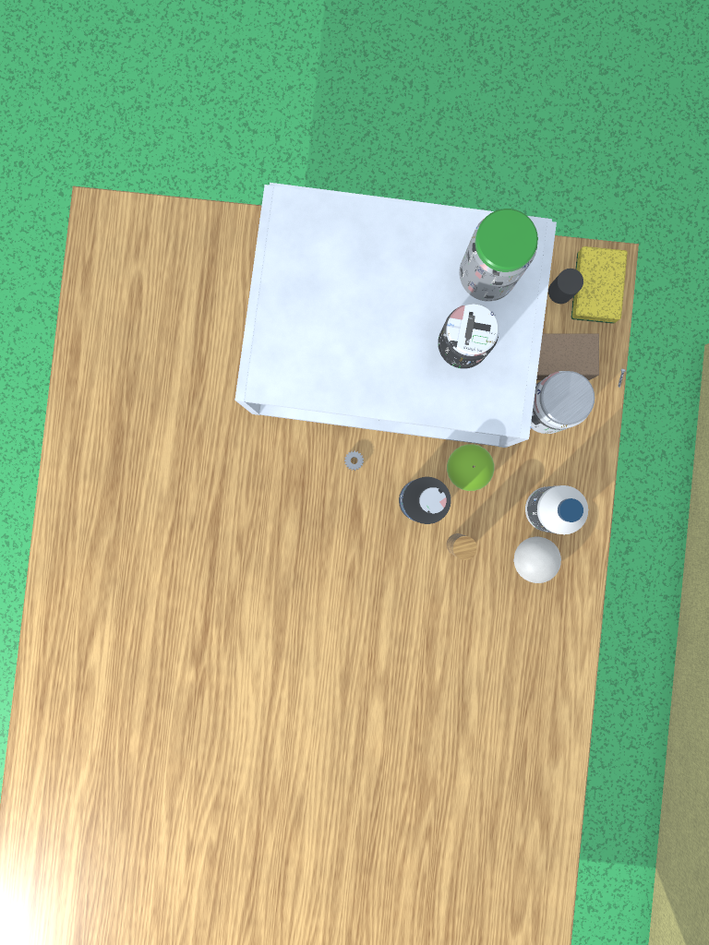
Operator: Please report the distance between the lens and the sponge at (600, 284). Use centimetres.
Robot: 121.2 cm
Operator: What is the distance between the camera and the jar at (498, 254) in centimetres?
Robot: 92.5 cm
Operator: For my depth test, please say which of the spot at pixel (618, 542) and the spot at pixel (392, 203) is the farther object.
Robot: The spot at pixel (618, 542)
